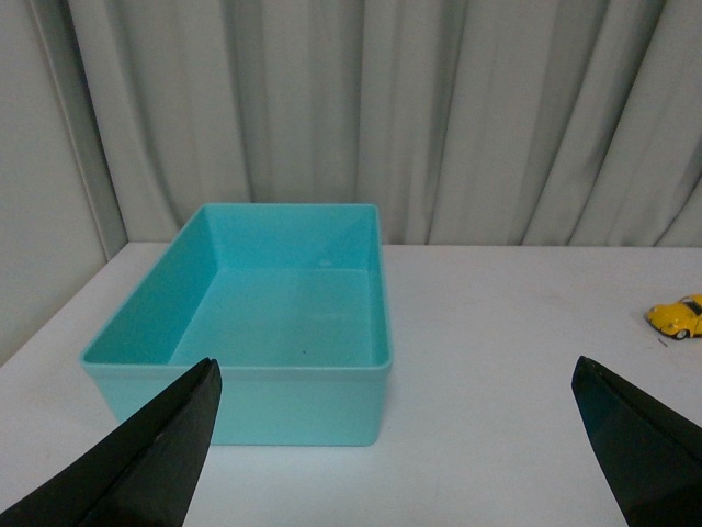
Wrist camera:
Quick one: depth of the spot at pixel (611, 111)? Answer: The camera is 57.8 cm from the spot at pixel (611, 111).
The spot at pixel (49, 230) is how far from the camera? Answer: About 52.6 cm.
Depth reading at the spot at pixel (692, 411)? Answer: The spot at pixel (692, 411) sits about 42.3 cm away.
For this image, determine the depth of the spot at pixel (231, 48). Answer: Looks like 53.0 cm.
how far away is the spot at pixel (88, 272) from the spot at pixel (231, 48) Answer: My estimate is 35.4 cm.
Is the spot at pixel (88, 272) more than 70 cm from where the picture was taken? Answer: No.
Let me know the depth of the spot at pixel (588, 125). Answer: Estimated at 57.7 cm.
